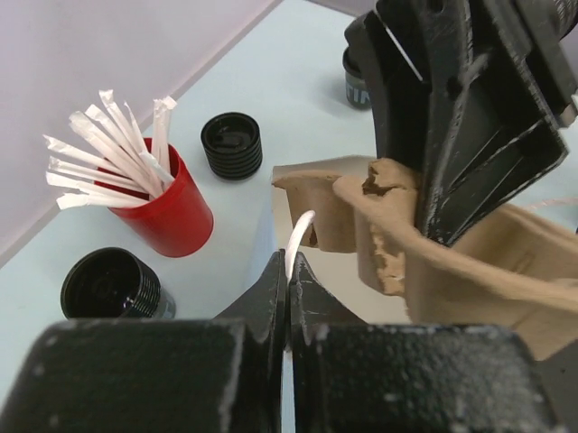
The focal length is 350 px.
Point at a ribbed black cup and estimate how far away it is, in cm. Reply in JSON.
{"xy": [229, 143], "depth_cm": 55.1}
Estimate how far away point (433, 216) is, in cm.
16.7
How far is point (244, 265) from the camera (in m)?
0.519
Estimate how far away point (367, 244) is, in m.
0.136
